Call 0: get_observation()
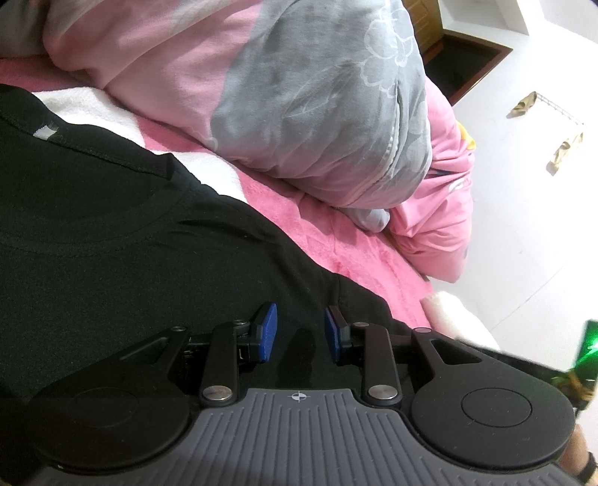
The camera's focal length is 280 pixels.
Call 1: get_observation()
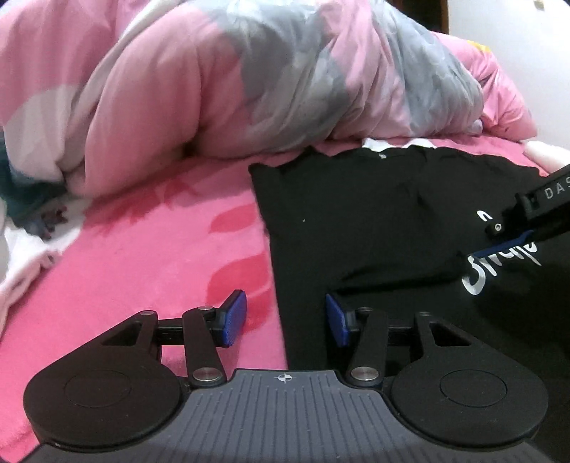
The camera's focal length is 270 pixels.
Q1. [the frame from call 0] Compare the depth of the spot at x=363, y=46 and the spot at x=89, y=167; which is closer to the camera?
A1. spot at x=89, y=167

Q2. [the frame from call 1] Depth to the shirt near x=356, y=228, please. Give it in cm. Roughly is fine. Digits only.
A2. 22

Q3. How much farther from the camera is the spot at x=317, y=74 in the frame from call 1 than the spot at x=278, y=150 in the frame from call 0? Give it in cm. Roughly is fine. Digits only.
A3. 4

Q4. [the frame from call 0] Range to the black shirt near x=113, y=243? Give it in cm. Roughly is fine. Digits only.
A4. 10

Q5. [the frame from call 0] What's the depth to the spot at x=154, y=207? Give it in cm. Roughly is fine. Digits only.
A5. 13

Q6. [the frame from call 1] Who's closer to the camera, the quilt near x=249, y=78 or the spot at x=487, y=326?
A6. spot at x=487, y=326

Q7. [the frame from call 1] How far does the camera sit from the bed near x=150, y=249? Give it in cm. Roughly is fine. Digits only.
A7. 21

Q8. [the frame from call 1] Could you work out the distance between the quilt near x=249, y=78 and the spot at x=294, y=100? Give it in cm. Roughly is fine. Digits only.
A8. 6

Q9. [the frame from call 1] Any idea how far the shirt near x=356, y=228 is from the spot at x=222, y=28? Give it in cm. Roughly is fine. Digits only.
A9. 22

